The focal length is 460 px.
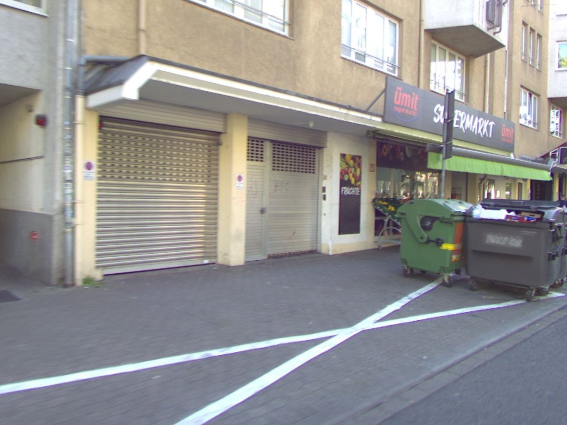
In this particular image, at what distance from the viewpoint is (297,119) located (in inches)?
406

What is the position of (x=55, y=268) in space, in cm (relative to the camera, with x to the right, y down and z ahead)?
(-337, 81, 649)

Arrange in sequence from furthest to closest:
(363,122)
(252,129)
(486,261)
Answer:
(363,122)
(252,129)
(486,261)

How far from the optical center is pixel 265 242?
10.5 meters

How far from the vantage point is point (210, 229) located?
940cm

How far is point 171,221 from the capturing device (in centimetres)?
854

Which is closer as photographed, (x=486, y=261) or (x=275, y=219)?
(x=486, y=261)

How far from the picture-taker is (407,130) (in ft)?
39.8

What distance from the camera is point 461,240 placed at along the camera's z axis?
8593mm

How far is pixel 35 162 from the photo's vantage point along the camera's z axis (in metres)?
7.08

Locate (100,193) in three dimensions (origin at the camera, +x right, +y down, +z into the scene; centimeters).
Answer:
(-309, -30, 746)

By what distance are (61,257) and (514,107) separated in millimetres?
20426

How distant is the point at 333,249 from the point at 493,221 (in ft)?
14.2

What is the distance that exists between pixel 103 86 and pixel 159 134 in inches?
80.8

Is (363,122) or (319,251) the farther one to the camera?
(319,251)

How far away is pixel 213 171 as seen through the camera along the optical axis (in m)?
9.38

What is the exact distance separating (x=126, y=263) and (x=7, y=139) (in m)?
3.20

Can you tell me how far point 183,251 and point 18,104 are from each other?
3.94 metres

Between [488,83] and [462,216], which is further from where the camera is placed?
[488,83]

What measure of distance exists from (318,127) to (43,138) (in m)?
6.64

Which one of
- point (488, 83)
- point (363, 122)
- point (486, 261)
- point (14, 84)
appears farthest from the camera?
point (488, 83)

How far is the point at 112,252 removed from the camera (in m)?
7.71

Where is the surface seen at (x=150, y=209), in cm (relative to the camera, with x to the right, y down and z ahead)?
(-242, -5, 821)
